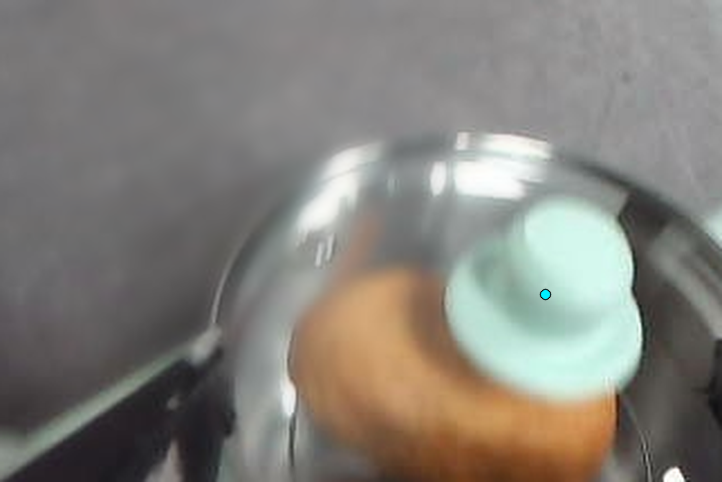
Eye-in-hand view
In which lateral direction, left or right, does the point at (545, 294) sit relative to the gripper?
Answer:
It's right for the point at (545, 294).
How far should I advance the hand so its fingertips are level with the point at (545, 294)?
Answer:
9.5 centimeters more.
